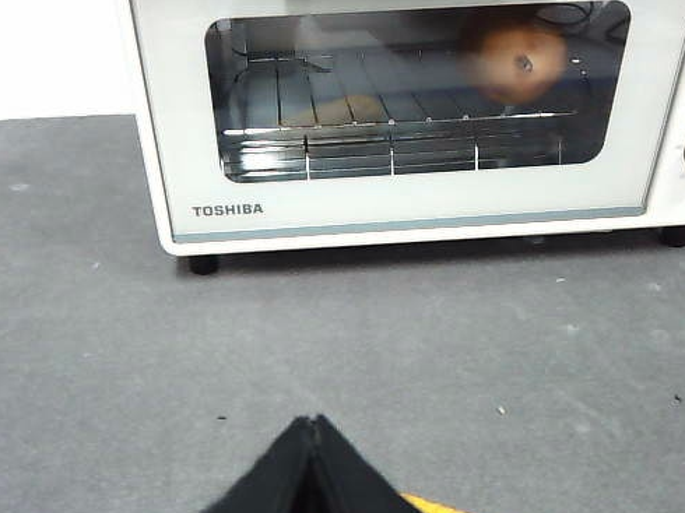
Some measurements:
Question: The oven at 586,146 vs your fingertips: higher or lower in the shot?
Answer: The oven at 586,146 is higher in the shot.

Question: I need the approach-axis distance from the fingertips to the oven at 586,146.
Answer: 0.273 meters from the fingertips.

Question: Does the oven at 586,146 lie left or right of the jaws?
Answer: Right, as far as I can tell.

